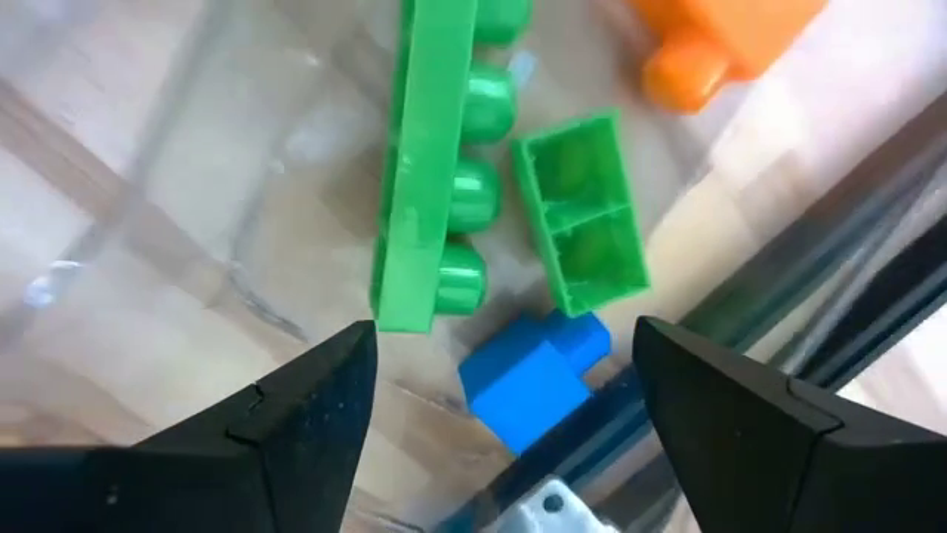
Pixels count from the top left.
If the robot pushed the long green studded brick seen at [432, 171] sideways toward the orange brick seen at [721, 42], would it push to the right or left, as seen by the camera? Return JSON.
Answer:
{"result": "right"}
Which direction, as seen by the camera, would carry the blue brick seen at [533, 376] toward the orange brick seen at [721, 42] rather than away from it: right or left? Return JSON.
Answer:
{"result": "right"}
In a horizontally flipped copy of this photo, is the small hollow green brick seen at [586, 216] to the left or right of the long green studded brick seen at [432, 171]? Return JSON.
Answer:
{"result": "left"}
